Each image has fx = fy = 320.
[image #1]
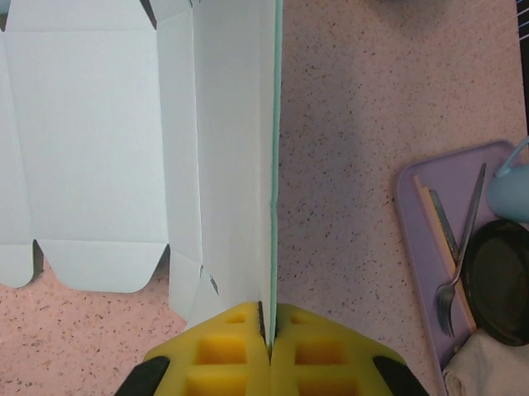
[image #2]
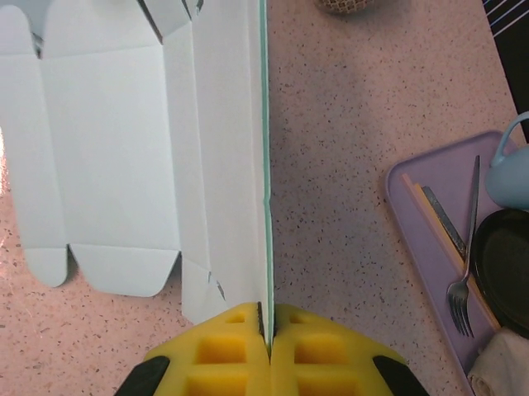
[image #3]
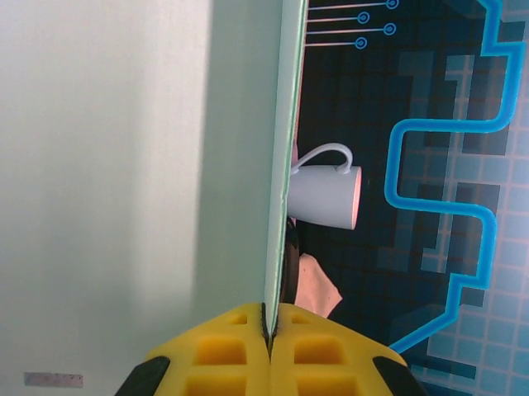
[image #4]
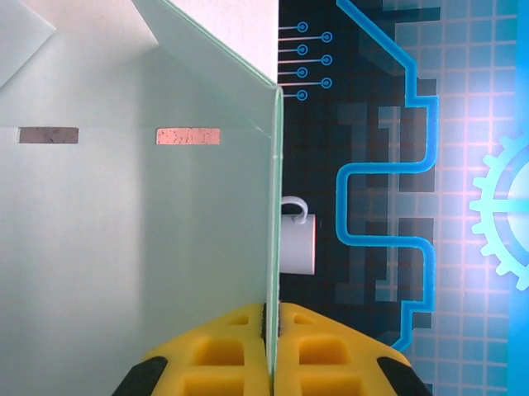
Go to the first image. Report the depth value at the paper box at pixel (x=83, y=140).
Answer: Looks like 23.7 centimetres.
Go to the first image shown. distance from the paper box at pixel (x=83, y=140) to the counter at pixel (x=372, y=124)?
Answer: They're about 28.8 centimetres apart.
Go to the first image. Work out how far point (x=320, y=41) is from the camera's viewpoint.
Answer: Its depth is about 34.6 centimetres.
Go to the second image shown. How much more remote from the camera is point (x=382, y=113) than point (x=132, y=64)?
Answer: Roughly 17.1 centimetres farther from the camera.
